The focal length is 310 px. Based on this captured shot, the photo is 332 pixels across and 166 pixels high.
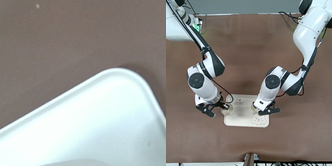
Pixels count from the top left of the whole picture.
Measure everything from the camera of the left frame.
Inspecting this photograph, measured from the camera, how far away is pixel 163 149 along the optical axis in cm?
25.8

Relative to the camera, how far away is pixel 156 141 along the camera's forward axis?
26.1 centimetres

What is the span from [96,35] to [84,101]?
0.203ft

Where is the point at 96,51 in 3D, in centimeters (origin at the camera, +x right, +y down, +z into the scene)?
(1.3, -2.9, 28.8)

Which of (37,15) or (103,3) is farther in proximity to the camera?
(37,15)

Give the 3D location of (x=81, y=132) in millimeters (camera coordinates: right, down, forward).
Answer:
(-1, 46, 289)

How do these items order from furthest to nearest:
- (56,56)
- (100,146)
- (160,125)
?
(56,56), (100,146), (160,125)

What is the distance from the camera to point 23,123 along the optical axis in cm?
31.1

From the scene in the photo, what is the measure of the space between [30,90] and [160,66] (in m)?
0.129

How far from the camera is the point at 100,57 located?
286mm

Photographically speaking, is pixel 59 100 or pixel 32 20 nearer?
pixel 59 100

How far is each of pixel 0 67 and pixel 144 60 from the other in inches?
5.75

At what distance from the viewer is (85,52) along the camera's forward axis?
0.292 m

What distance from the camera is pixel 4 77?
326 millimetres

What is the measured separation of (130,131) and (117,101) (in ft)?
0.097

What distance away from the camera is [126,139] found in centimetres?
27.2

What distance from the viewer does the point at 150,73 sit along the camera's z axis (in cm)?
26.7

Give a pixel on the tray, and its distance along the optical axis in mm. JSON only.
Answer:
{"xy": [127, 131], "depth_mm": 271}
